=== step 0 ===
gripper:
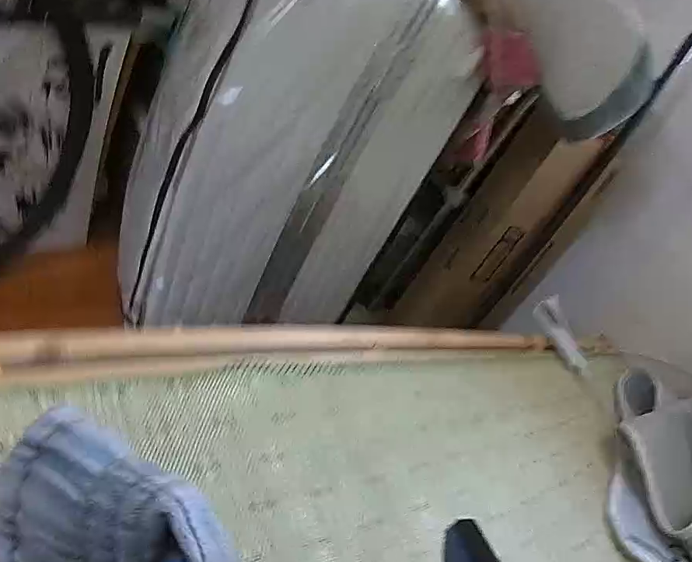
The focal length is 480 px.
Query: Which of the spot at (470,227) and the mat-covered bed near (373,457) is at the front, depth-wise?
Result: The mat-covered bed near (373,457), by the look of it.
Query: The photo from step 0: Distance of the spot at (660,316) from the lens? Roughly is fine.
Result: The depth is 33 inches.
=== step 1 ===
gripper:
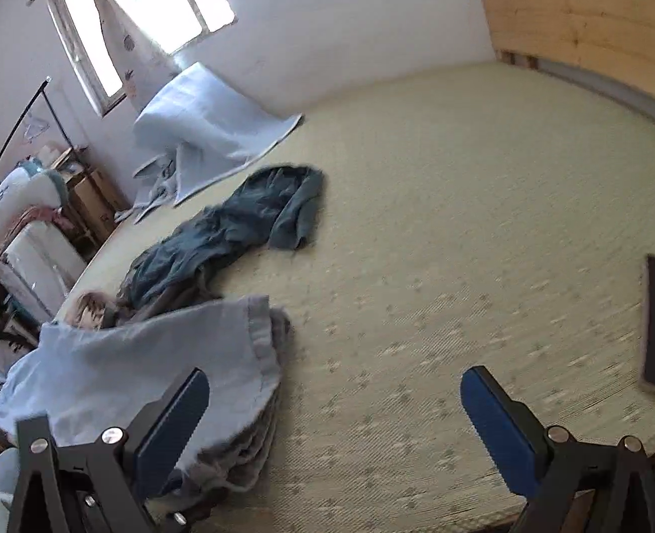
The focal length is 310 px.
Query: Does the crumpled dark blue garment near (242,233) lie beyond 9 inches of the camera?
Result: yes
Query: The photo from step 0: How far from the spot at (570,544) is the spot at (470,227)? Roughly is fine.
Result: About 24 inches.
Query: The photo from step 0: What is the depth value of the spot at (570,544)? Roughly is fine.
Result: I'd estimate 13 inches.
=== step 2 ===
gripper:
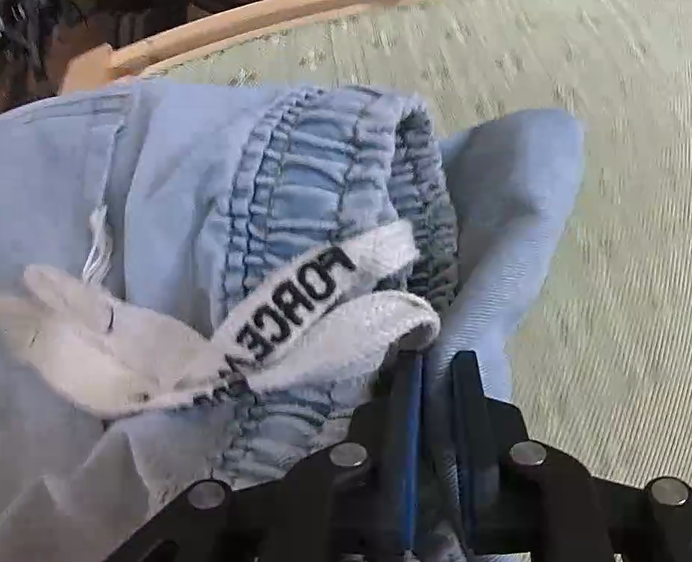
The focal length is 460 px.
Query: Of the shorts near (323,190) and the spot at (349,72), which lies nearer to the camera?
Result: The shorts near (323,190), it seems.
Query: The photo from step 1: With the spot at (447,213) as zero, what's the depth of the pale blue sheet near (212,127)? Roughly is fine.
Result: About 23 inches further away.
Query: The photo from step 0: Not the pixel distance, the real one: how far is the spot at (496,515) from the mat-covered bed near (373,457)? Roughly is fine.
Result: I'd say 5 inches.
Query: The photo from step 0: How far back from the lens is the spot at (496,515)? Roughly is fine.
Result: Roughly 13 inches from the viewpoint.
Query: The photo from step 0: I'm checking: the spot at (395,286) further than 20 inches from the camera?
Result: yes
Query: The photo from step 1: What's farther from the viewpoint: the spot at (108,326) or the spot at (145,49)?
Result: The spot at (145,49) is further.
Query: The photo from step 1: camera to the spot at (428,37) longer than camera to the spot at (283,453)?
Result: yes
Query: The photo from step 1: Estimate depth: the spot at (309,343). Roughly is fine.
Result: Maybe 13 inches.
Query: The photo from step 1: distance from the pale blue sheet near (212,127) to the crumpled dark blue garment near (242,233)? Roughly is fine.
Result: About 28 inches.
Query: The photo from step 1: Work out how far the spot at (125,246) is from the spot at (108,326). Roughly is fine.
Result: I'd say 22 inches.
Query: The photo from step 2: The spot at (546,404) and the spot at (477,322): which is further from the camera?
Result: It would be the spot at (546,404).
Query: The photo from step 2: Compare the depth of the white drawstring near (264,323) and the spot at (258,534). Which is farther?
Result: Farther: the white drawstring near (264,323)
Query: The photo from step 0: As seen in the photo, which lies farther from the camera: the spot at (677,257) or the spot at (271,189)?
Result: The spot at (677,257) is more distant.
